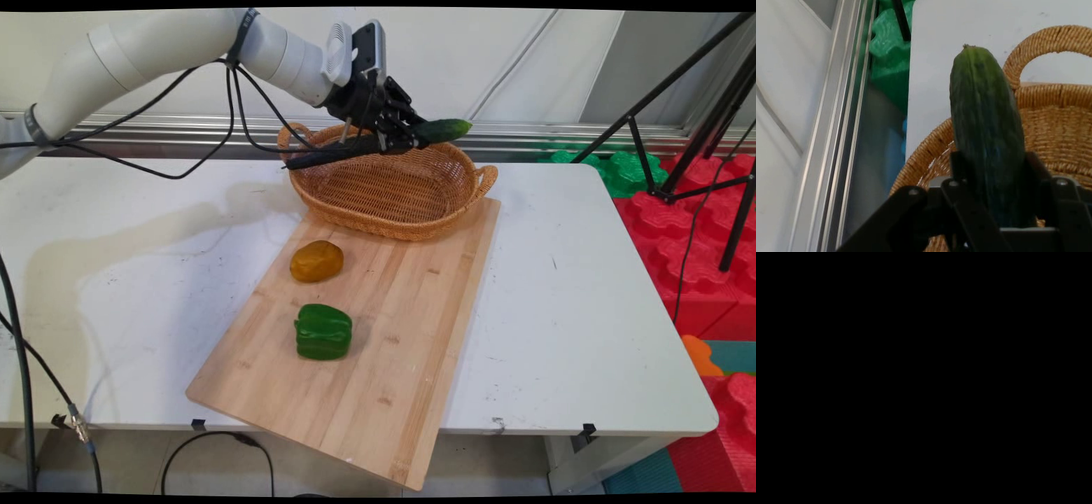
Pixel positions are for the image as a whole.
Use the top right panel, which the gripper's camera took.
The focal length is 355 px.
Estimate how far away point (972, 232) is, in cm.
10.0
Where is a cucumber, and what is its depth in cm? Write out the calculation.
Pixel: (986, 139)
Edge pixels: (954, 140), (1023, 131)
Size in the image = sqrt((1023 - 954)^2 + (140 - 131)^2) = 70 px
Physical size: about 3.2 cm
Distance from the camera = focal length * physical size / size in the image = 355 * 3.2 / 70 = 16.2 cm
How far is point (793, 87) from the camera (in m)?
0.585
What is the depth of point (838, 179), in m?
0.536
